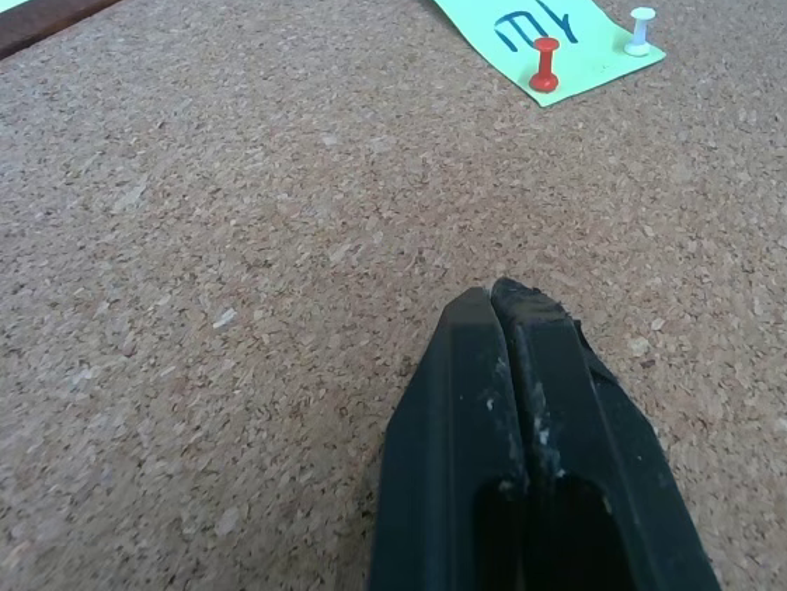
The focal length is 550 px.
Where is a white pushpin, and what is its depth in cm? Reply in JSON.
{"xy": [637, 47], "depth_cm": 16.6}
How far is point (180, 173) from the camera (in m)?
0.126
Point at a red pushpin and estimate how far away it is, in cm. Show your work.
Position in the image: (543, 82)
Opposite edges: (543, 92), (545, 37)
Size in pixels = sqrt((545 - 543)^2 + (92 - 37)^2) = 55 px
Real size: about 1.4 cm
Distance = focal length * real size / size in pixels = 550 * 1.4 / 55 = 14.0 cm
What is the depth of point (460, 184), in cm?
12.9
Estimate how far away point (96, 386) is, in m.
0.093
